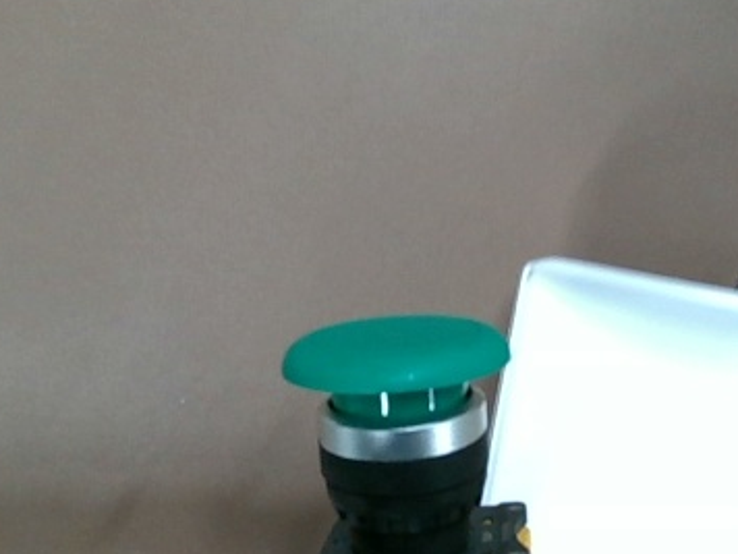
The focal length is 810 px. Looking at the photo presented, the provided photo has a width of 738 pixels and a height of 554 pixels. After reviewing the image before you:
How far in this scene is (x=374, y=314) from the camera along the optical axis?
409 millimetres

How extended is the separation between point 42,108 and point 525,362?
259 mm

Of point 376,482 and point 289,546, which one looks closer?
point 376,482

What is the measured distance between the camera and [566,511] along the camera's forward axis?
32.1 cm

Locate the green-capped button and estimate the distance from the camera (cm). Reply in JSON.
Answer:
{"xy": [405, 438], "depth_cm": 13.3}

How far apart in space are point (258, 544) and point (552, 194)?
239 millimetres

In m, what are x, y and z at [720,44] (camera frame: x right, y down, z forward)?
(0.172, -0.114, 0.383)

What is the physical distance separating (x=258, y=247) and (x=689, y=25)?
0.237m

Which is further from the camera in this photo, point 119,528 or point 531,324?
point 119,528

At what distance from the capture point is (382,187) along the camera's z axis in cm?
40.1

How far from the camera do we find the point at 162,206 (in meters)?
0.408

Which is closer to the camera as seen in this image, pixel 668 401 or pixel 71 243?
pixel 668 401

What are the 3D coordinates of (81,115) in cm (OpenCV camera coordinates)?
(-13.4, -7.6, 40.5)

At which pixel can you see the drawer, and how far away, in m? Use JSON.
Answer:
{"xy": [674, 501], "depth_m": 0.317}

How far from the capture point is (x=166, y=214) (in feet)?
1.340

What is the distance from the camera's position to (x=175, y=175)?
0.406 meters

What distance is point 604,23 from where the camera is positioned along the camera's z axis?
0.386m

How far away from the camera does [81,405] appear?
0.422 m

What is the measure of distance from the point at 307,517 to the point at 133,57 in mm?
243
